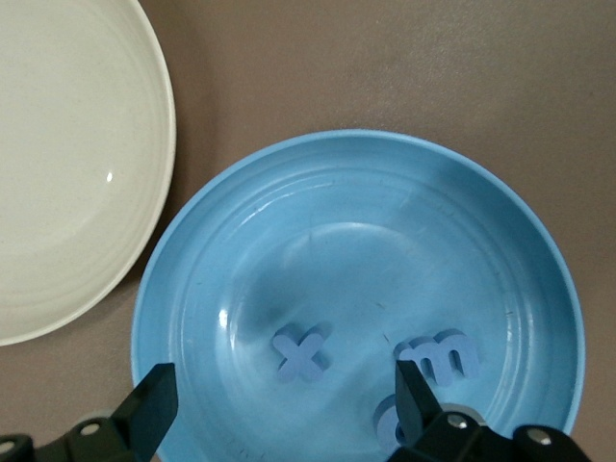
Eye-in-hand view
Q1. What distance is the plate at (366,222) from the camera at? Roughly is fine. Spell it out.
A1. one hundred eighty millimetres

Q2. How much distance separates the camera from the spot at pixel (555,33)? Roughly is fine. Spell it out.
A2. one hundred seventy-five millimetres

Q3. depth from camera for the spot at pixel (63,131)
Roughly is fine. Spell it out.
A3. one hundred eighty-five millimetres

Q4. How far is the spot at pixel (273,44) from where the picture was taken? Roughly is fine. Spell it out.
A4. one hundred eighty-one millimetres

